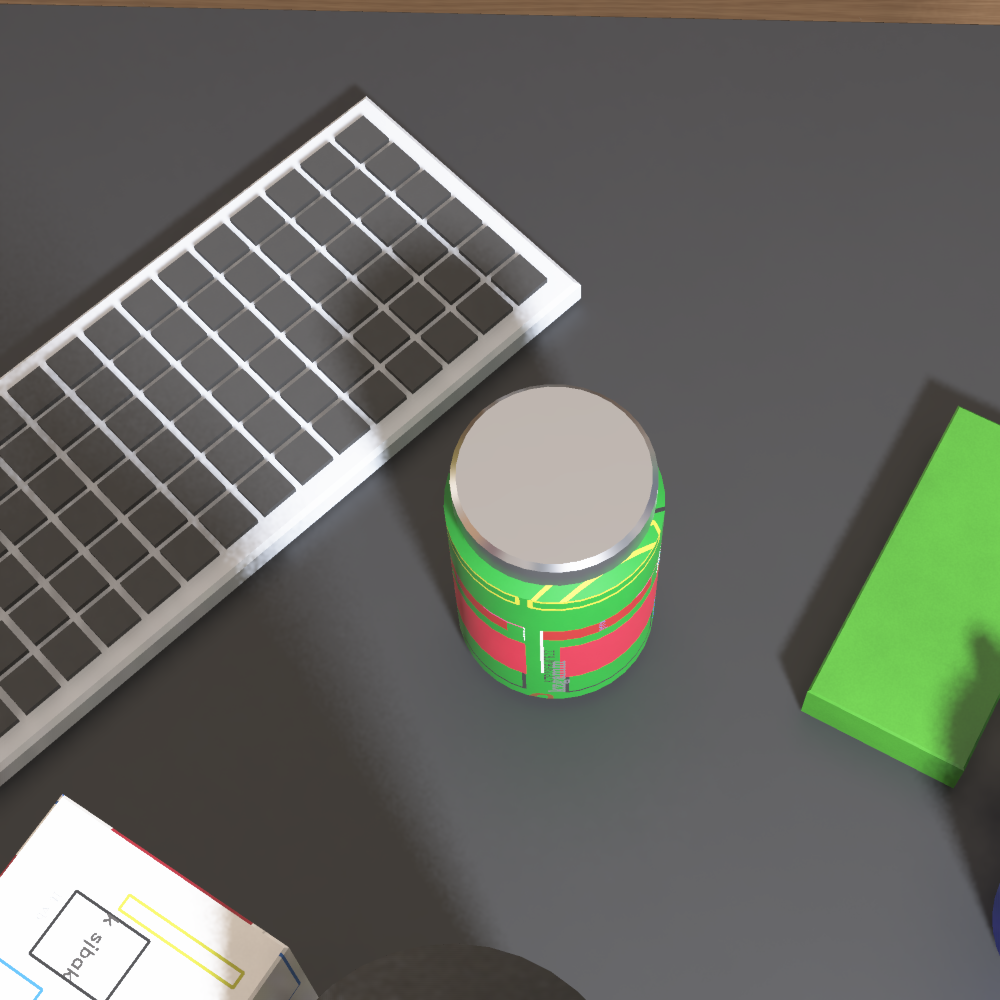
What depth does the camera see the box at (927, 617) at in cm?
70.8cm or so.
Which object has the greater depth, point (824, 448) or the jar at (555, 539)?
Point (824, 448) lies farther out.
what depth is point (121, 173) at
Answer in cm.
About 82.8cm from the camera.
For this image, determine the depth of point (507, 704). Answer in cm.
Around 72.3cm.
